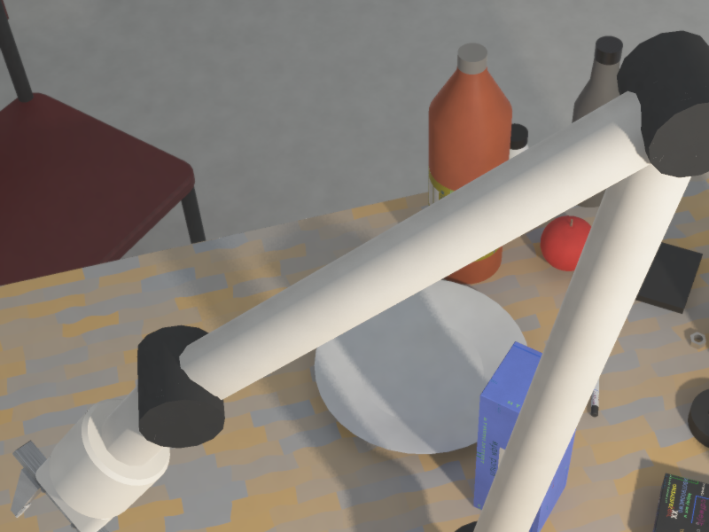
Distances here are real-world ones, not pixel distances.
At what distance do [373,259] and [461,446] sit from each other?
55.4cm

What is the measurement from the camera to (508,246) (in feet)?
4.599

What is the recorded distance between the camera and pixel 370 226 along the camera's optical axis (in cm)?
143.5

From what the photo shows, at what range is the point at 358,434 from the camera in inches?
47.76

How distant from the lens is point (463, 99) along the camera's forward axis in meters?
1.177

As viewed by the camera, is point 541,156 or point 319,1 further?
point 319,1

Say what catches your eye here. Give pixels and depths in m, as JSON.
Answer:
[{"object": "plate", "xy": [417, 369], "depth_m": 1.286}]

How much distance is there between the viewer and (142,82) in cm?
286.3

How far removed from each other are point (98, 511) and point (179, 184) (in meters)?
1.215

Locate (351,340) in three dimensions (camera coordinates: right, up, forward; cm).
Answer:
(-0.4, -8.5, 130.7)

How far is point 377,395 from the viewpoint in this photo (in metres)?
1.265

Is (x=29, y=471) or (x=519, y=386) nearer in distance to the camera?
(x=29, y=471)

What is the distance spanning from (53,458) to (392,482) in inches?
18.53

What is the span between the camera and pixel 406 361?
1.294m

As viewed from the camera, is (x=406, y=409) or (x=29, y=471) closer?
(x=29, y=471)

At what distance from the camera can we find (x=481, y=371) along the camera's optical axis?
1279 millimetres

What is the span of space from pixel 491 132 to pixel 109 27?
204.0cm

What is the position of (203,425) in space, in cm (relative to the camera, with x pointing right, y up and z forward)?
(-9.8, -10.3, 74.7)
